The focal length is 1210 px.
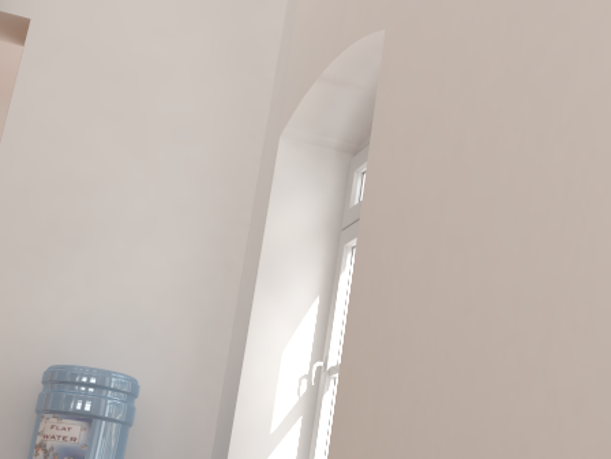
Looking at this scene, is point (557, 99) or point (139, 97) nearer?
point (557, 99)

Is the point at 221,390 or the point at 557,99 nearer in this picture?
the point at 557,99

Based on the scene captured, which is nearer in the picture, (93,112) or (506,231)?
(506,231)

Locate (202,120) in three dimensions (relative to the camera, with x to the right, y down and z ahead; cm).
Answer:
(-47, -49, 554)

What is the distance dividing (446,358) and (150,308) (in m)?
2.53

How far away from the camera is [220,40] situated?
5.65 m

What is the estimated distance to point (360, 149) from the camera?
530 centimetres

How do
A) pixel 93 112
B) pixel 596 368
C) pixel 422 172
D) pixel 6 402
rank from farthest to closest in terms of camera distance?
1. pixel 93 112
2. pixel 6 402
3. pixel 422 172
4. pixel 596 368

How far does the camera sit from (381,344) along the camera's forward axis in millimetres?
3457

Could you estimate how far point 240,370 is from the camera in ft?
16.6

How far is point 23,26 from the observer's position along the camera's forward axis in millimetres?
5504

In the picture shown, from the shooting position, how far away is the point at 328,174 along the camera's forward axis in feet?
17.5

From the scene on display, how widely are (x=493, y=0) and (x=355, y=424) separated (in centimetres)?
127

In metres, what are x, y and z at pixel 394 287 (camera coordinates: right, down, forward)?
(0.26, 0.16, 3.45)

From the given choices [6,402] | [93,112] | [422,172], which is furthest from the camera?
[93,112]

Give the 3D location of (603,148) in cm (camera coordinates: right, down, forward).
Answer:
(60, -16, 240)

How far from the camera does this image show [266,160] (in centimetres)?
546

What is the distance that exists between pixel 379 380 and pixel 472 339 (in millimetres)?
613

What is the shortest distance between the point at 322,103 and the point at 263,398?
4.06 ft

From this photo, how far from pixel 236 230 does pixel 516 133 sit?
2.77 meters

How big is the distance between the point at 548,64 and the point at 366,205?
1.23 meters

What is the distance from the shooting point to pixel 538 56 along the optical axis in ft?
9.22

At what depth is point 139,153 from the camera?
213 inches
